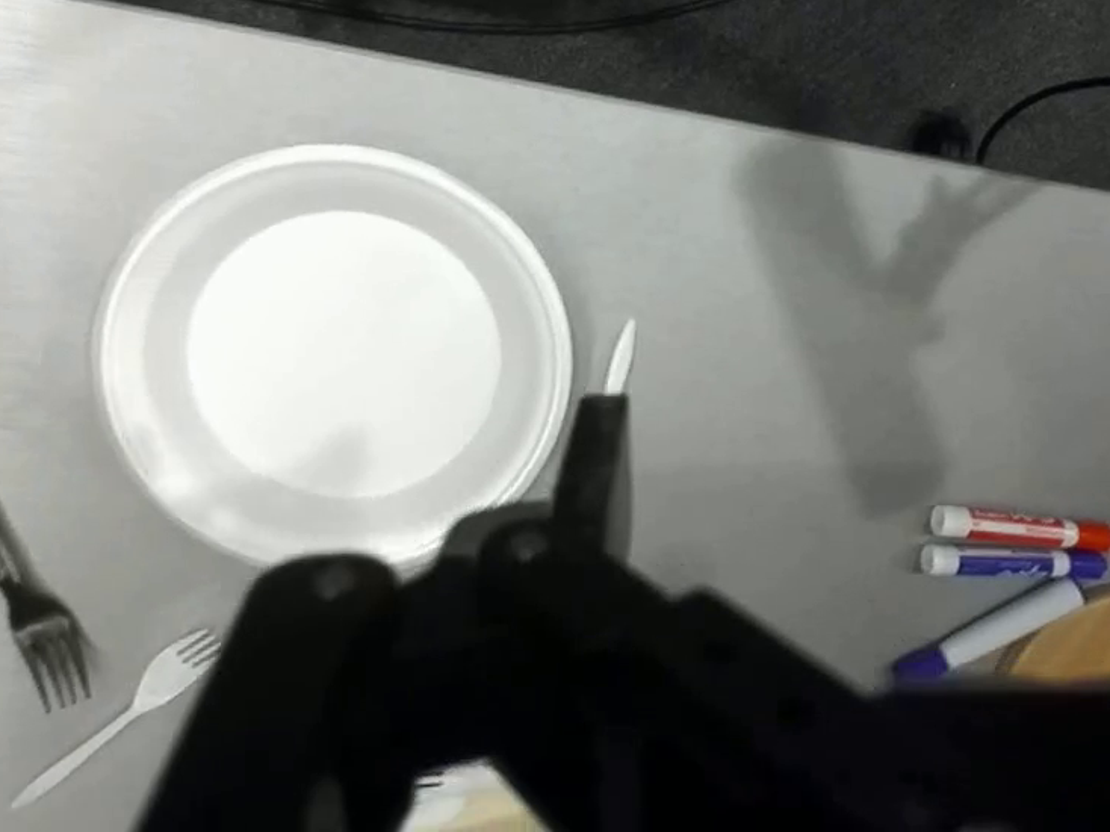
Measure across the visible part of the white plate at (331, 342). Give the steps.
Physical size ≈ 22.5 cm
Edge pixels: (94, 350), (570, 360)
Size in pixels = √((570 - 94)² + (360 - 350)²) = 476 px
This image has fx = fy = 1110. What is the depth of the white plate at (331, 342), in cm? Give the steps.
Distance from the camera = focal length × physical size / size in pixels = 1110 × 22.5 / 476 = 52.5 cm
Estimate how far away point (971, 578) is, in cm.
68.2
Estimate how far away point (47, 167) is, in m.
0.519
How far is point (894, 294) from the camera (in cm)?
62.5
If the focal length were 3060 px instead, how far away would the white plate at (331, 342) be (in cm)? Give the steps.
Distance from the camera = focal length × physical size / size in pixels = 3060 × 22.5 / 476 = 144.6 cm
